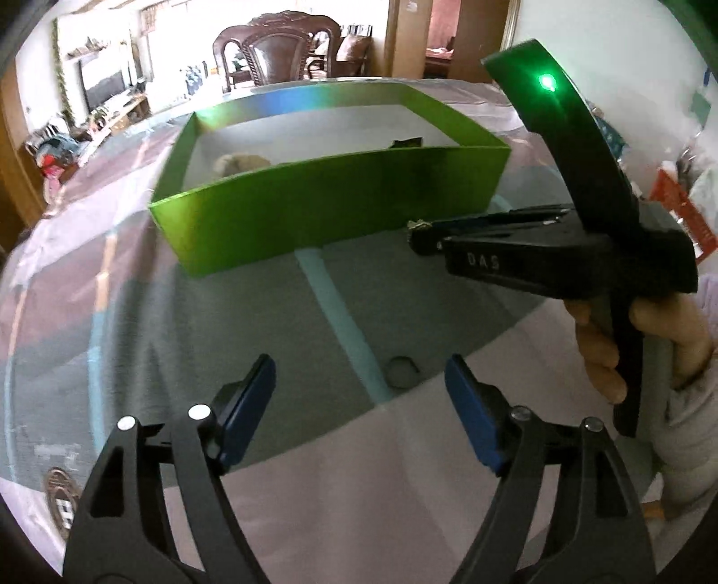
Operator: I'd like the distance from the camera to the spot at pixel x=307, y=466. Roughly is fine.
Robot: 0.12 meters.
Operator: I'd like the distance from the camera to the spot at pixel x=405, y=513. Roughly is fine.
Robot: 0.10 meters.
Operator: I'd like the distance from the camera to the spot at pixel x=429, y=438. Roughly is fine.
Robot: 0.13 meters.
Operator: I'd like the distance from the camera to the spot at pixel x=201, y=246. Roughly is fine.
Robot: 0.16 meters.
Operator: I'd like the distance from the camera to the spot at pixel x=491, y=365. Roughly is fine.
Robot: 0.16 meters.
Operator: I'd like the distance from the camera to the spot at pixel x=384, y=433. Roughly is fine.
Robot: 0.13 meters.
